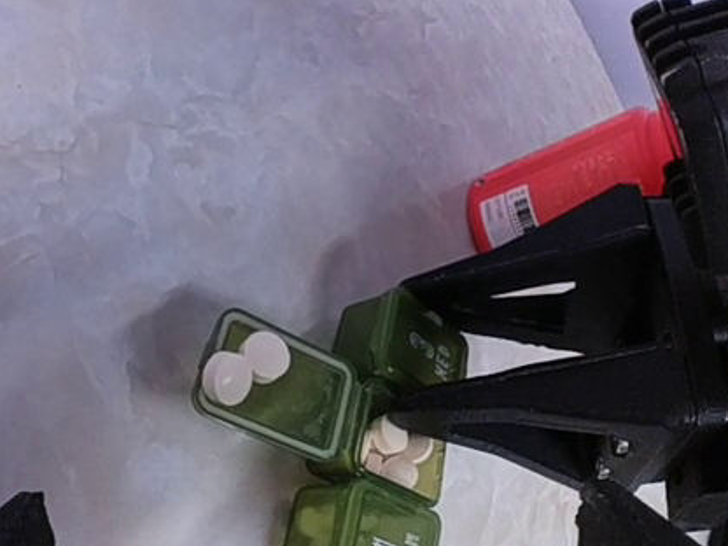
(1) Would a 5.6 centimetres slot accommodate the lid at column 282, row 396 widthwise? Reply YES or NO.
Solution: YES
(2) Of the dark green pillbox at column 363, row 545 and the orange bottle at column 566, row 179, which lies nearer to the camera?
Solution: dark green pillbox
